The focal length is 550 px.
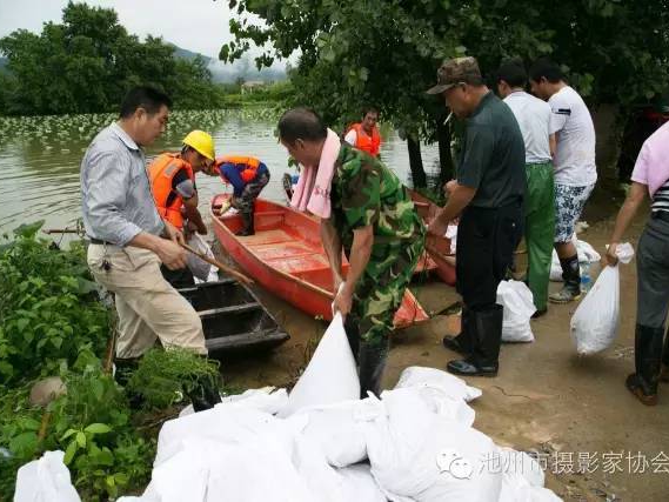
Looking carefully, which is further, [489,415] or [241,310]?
[241,310]

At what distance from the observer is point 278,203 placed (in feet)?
24.7

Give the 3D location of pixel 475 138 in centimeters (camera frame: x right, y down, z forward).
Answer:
(80, -64, 310)

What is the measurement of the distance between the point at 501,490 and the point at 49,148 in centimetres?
1964

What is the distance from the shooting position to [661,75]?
703 cm

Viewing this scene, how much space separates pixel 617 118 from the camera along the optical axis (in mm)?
10820

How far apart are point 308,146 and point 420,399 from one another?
124 cm

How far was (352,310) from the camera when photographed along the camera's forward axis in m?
2.99

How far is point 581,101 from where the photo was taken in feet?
14.0

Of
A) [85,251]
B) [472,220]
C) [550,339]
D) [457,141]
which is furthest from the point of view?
[457,141]

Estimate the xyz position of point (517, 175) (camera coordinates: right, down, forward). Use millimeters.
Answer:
(1098, -451, 3291)

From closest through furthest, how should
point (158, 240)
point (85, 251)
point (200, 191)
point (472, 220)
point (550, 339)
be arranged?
point (158, 240) < point (472, 220) < point (550, 339) < point (85, 251) < point (200, 191)

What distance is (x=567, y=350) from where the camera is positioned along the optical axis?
397cm

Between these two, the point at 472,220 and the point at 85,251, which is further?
the point at 85,251

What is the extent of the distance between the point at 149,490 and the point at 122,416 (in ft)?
3.60

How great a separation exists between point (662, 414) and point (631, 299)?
187 cm

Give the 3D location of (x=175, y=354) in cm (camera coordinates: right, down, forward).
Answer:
(-83, 54, 284)

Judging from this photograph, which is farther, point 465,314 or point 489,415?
point 465,314

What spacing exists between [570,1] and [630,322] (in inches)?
166

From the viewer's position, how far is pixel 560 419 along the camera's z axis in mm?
3154

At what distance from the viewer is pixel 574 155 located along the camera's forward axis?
4.36 metres

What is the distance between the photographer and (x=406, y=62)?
6.50m

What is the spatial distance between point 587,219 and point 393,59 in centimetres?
364
